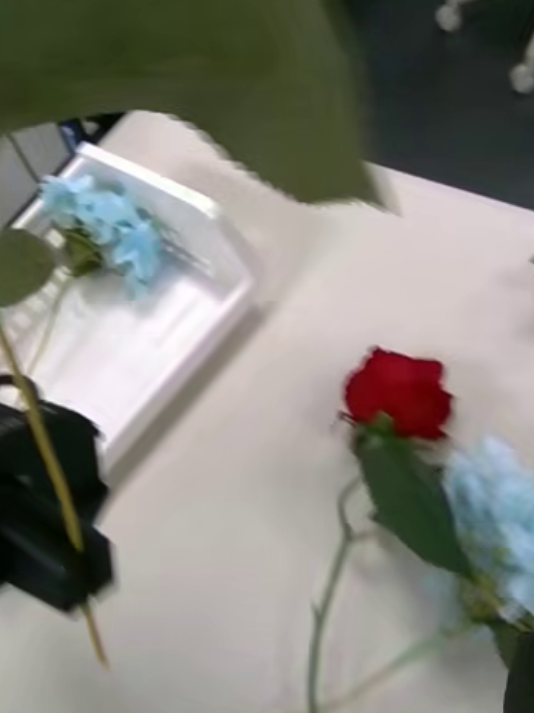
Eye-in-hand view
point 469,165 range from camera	156.8 centimetres
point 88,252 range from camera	69.4 centimetres
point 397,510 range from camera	36.1 centimetres
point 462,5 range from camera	180.6 centimetres
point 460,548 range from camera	35.8 centimetres
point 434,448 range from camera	48.0 centimetres
